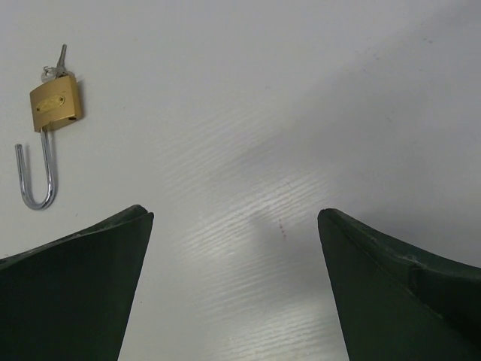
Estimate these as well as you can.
the rectangular brass padlock located at (55, 99) left-right relation to gripper	left
remaining end effector advance to the rectangular brass padlock located at (55, 99)	176 mm
